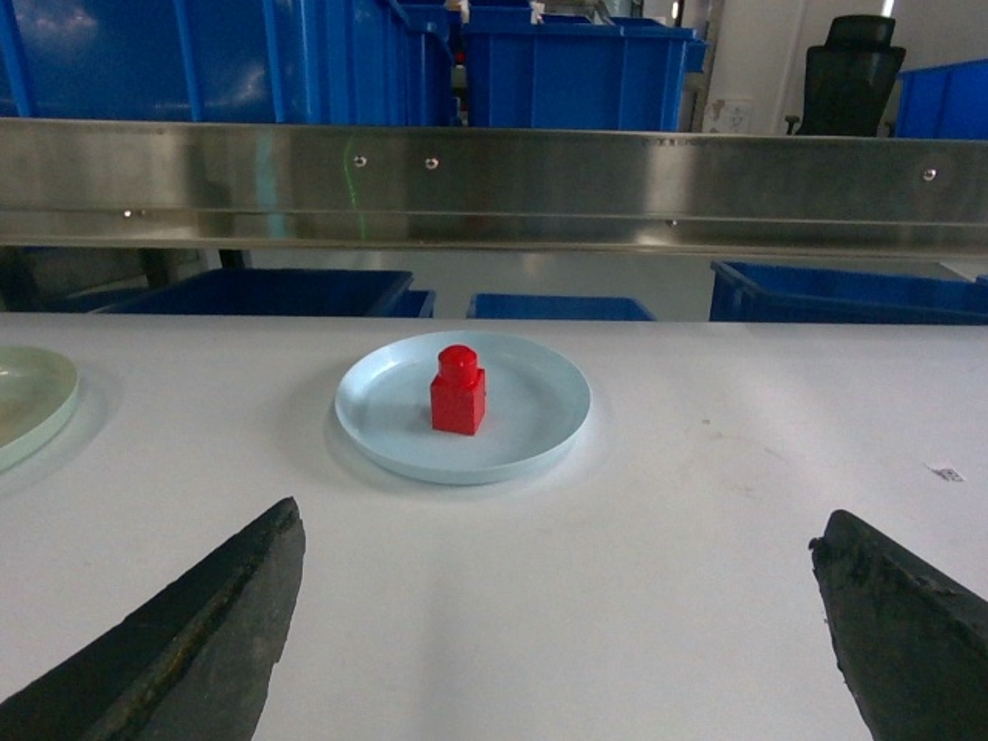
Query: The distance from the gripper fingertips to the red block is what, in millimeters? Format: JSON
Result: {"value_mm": 317}
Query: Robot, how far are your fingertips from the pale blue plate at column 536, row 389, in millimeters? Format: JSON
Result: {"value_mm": 383}
